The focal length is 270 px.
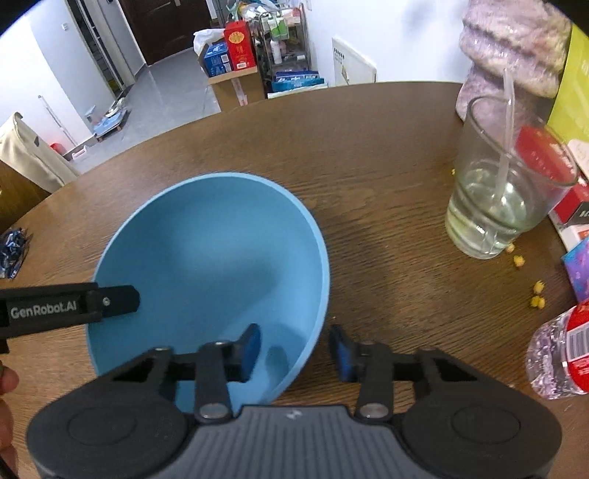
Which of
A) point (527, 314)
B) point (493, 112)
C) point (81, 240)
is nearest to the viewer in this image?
point (493, 112)

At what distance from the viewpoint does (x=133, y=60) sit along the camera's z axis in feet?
8.759

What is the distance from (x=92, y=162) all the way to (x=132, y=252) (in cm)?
256.1

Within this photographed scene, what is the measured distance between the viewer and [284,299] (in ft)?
0.548

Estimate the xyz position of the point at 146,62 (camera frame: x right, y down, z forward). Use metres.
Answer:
(-2.378, -3.298, 2.968)

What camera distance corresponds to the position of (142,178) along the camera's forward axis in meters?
0.300

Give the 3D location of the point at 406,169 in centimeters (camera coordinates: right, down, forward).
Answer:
(11.1, -9.8, 24.5)

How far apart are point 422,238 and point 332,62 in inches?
49.28

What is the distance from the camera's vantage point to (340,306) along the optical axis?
0.633ft

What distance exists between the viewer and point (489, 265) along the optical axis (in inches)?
7.40

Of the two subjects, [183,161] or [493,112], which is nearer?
[493,112]

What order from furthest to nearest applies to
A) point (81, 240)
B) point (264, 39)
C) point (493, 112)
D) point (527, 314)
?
point (264, 39) → point (81, 240) → point (527, 314) → point (493, 112)

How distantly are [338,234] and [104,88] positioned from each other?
355.4 cm

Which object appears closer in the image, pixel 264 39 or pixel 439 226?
pixel 439 226

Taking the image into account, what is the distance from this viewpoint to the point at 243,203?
0.536 ft

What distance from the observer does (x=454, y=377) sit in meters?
0.073

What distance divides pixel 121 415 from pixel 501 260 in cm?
26.2

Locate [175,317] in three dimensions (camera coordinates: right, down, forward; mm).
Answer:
(-84, 34, 178)

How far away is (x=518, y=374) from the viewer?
14.4 centimetres

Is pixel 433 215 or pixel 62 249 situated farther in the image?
pixel 62 249

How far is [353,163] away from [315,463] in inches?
10.36

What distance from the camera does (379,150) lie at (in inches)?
10.29

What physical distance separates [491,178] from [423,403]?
144 millimetres
